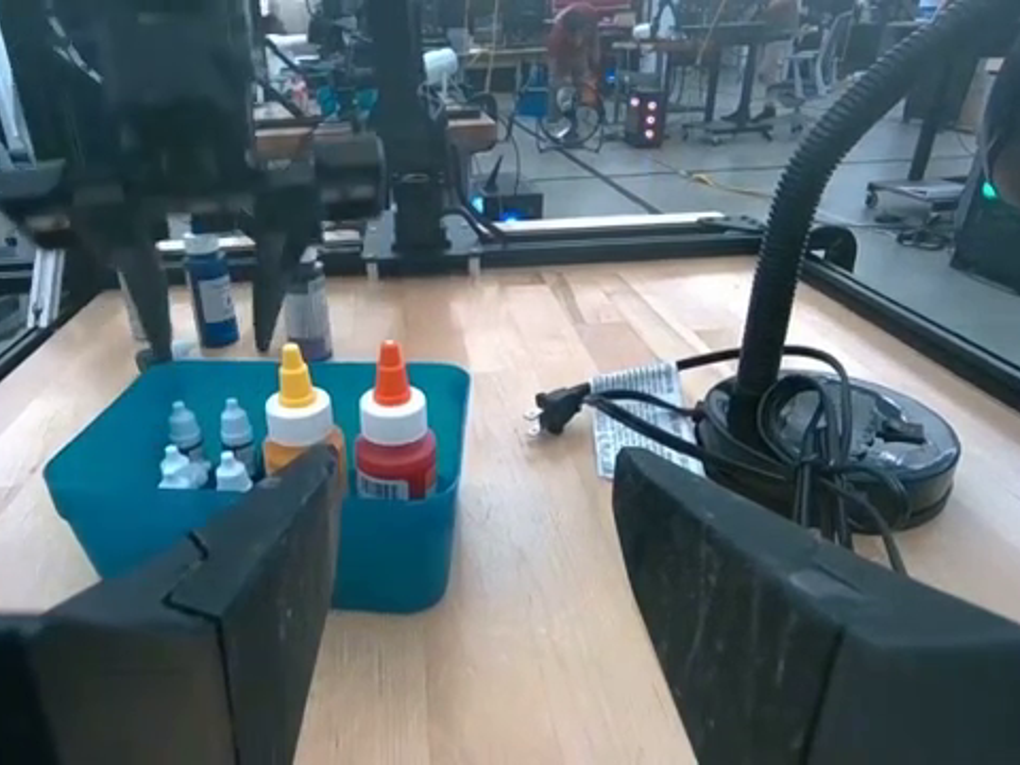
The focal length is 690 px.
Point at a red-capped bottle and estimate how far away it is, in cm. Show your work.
Pixel: (394, 447)
Edges: (396, 343), (396, 498)
Apparent size = 498 - 343 = 155 px
Physical size: about 6.2 cm
Depth = focal length * physical size / apparent size = 690 * 6.2 / 155 = 27.6 cm
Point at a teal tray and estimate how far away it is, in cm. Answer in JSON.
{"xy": [128, 519], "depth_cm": 28.5}
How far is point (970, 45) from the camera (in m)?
0.303
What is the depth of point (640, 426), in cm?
38.8
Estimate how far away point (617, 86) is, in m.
4.000
